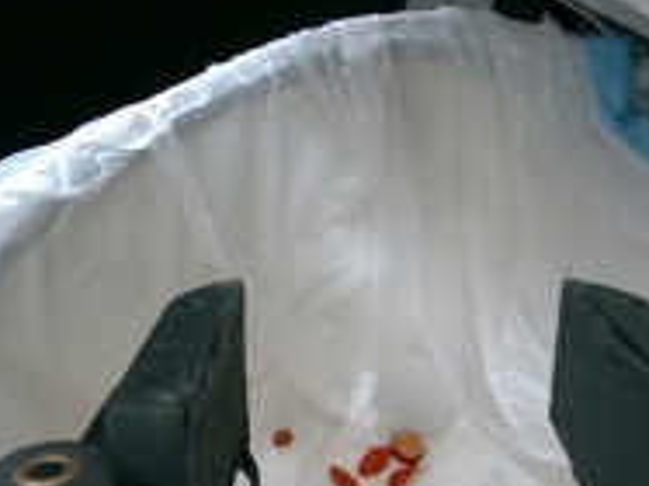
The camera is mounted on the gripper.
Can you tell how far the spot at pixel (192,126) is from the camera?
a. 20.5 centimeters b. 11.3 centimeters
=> a.
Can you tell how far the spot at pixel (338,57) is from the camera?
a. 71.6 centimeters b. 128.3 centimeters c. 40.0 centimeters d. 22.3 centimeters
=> d.
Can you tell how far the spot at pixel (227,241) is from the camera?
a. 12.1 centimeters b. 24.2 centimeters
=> b.
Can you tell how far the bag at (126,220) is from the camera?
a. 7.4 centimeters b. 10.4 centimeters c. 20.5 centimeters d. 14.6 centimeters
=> c.
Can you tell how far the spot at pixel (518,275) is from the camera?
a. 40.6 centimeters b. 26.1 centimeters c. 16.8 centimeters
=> b.
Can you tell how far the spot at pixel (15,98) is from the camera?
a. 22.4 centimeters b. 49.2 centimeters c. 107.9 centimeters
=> c.
